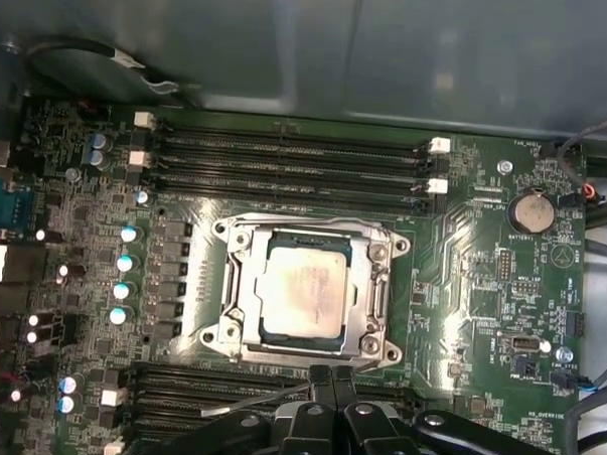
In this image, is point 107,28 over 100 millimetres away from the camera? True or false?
True
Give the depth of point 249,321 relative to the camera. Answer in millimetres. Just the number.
197
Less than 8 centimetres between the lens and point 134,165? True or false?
False
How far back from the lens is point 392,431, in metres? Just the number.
0.10
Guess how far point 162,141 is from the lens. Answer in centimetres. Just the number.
21
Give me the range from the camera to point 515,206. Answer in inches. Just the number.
8
